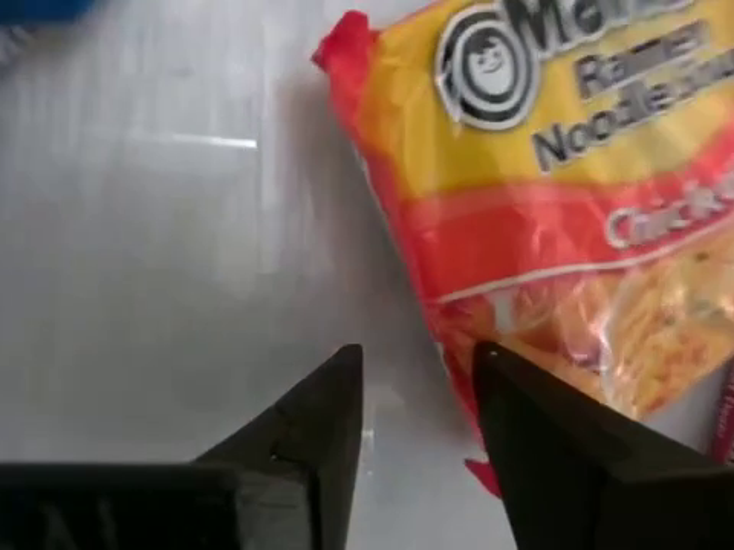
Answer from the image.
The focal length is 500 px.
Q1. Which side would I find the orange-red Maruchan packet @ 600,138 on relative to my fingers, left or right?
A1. Right

